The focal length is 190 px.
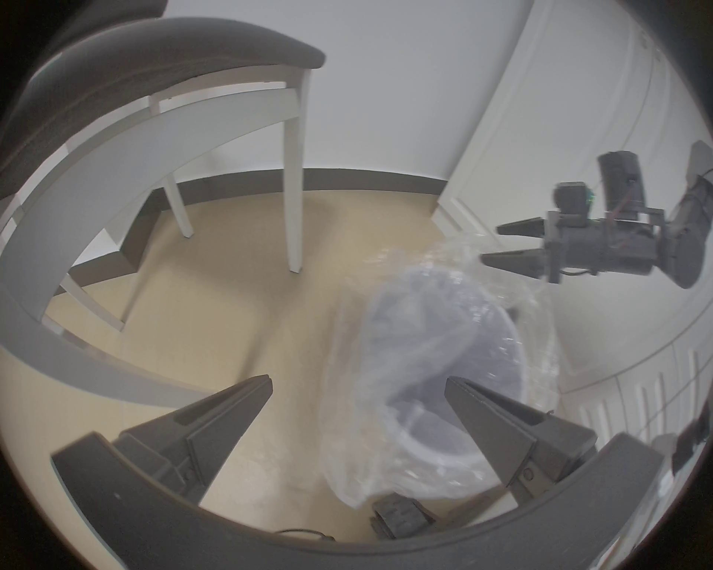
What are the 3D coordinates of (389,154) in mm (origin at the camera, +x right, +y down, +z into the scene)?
(136, -530, 679)

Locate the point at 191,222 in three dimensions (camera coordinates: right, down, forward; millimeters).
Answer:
(-542, -209, 492)

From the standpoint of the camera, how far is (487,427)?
5.5cm

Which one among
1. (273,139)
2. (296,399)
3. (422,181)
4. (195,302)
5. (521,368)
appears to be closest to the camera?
(521,368)

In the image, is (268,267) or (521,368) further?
(268,267)

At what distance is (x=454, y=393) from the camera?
8.2 cm

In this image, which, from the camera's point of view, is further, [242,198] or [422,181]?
[422,181]

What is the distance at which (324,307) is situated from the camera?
44.2 centimetres

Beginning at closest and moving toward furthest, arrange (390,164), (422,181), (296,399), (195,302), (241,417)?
(241,417)
(296,399)
(195,302)
(390,164)
(422,181)

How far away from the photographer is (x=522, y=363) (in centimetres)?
18.4

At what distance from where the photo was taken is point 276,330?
386 mm

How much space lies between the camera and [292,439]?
0.907 feet

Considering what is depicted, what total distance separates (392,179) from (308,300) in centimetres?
67.4

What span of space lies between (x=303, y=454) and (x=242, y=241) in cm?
53.9

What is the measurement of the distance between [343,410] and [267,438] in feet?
0.494

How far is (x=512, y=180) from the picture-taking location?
0.409 metres

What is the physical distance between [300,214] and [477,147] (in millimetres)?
603

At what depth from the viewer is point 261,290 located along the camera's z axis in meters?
0.429

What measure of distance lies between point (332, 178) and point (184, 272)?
60.3 centimetres

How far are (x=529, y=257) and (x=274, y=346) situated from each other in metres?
0.436

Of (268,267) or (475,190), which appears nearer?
(268,267)

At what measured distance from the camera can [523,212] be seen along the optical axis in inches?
16.02

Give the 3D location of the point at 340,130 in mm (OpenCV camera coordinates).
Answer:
(-52, -529, 544)
